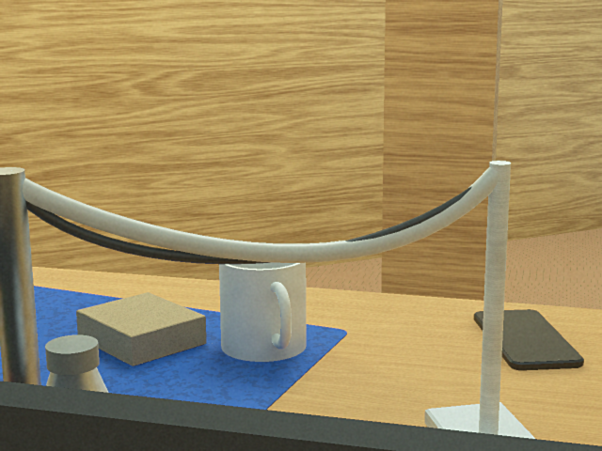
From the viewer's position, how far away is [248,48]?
353.3 cm

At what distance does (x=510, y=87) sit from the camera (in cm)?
402.0

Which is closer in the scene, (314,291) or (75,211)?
(75,211)

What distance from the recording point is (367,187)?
3.86m

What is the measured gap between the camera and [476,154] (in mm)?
2458

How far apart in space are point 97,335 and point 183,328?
0.280ft

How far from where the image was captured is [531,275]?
3.71 metres

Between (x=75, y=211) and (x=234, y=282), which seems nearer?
(x=75, y=211)

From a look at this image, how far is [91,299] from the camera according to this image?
43.61 inches

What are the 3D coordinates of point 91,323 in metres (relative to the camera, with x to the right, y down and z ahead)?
(-0.203, 0.095, 0.962)

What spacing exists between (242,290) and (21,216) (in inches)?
12.39

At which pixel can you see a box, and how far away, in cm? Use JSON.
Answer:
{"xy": [142, 328], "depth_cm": 93.0}

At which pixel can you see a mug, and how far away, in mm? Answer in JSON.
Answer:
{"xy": [262, 310], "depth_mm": 915}

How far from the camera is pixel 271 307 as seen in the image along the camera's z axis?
915 mm

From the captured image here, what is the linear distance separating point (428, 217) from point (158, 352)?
35.1 centimetres

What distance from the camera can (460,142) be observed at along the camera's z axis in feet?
8.07

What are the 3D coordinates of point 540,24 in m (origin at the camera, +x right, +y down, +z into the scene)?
(0.968, -0.812, 4.010)

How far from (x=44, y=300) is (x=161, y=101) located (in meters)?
2.41

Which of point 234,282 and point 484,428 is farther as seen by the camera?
point 234,282
